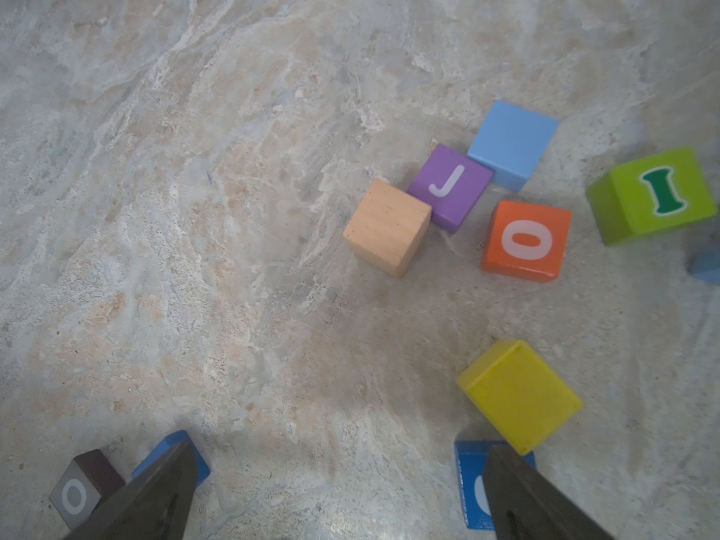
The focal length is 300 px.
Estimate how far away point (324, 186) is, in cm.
18.0
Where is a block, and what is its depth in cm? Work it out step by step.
Position in the image: (511, 385)
Opposite edges: (489, 419), (548, 366)
Span in pixels = sqrt((548 - 489)^2 + (419 - 366)^2) = 79 px
Real span ≈ 2.9 cm
Depth = focal length * real span / span in pixels = 300 * 2.9 / 79 = 11.0 cm
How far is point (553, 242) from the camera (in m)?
0.132
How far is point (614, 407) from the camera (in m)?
0.132
